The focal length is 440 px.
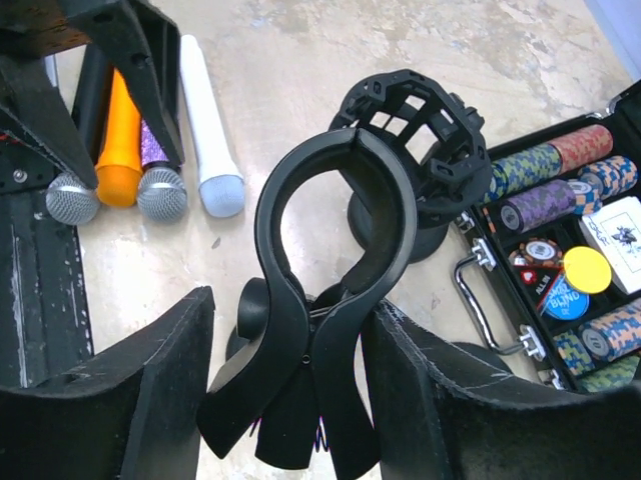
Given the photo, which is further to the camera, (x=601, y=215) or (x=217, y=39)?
(x=217, y=39)

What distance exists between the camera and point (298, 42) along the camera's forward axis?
1.818ft

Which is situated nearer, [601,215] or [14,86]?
[14,86]

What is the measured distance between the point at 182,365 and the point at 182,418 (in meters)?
0.01

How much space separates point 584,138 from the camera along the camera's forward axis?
1.614 ft

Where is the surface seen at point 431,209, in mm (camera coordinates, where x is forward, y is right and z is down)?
(256, 63, -18)

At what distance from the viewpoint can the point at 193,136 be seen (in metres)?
0.47

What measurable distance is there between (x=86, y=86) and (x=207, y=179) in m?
0.18

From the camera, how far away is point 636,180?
48.9 centimetres

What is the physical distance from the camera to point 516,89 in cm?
56.3

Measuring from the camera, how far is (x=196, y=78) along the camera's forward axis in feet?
1.61

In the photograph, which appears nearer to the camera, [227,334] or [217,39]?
[227,334]

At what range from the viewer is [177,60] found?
255 mm

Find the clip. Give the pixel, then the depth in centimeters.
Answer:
(300, 330), 11.4 centimeters

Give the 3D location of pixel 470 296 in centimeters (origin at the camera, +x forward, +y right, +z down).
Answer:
(45.8, 15.4, 5.9)

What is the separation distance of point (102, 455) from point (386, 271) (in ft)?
0.26

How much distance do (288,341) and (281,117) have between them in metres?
0.44

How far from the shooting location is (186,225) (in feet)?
1.52
